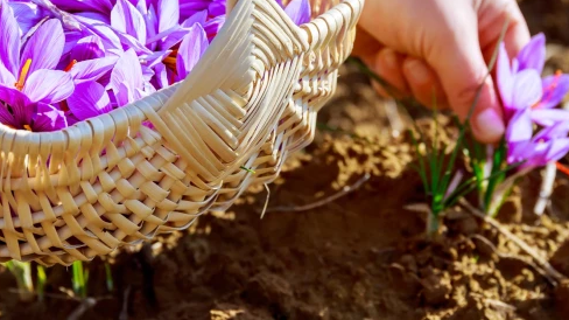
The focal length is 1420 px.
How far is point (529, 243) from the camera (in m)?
0.67
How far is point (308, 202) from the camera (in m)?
0.68
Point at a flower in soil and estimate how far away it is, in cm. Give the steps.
Pixel: (525, 123)
Opposite edges: (492, 214), (543, 36)
Span in pixels = sqrt((543 - 492)**2 + (214 - 36)**2) = 185 px
True span ~ 8.5 cm
Distance from the camera = focal length * true span / span in pixels = 1420 * 8.5 / 185 = 65.2 cm
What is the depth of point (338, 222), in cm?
67.0
